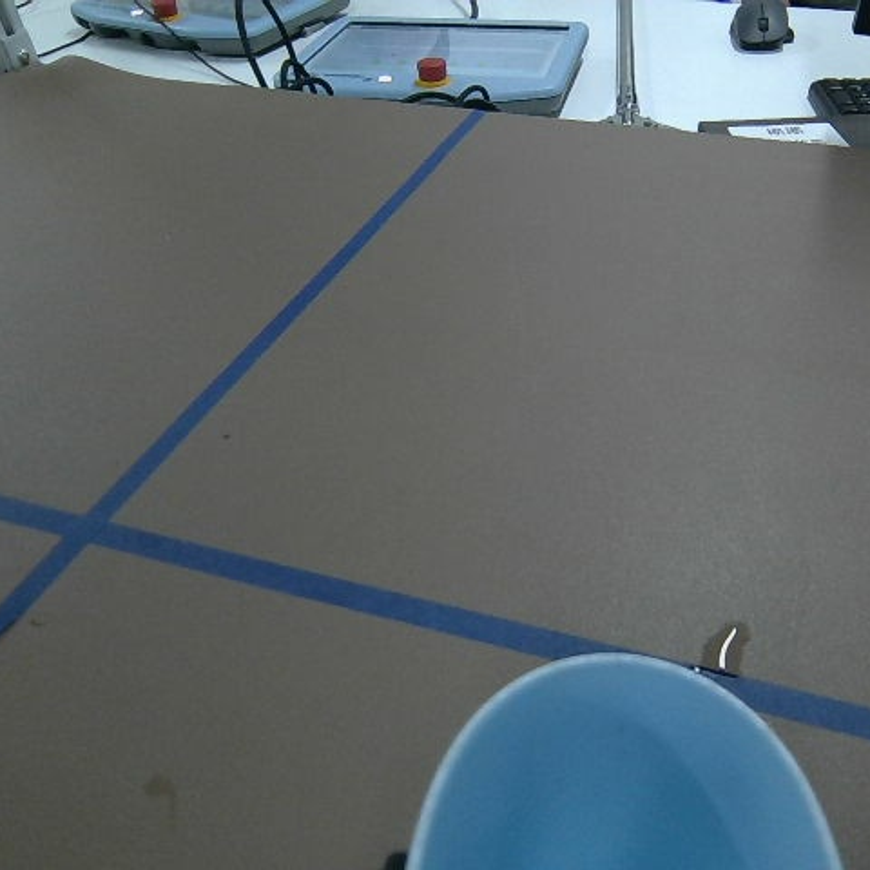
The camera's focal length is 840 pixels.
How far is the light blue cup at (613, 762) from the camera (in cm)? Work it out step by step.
Physical size ≈ 6.5 cm
Endpoints: (443, 762), (794, 762)
Size in pixels = 794 − 443 = 351 px
Depth = focal length × physical size ÷ size in pixels = 840 × 6.5 ÷ 351 = 15.6 cm
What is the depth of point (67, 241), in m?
0.447
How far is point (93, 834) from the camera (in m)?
0.214
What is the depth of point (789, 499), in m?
0.297
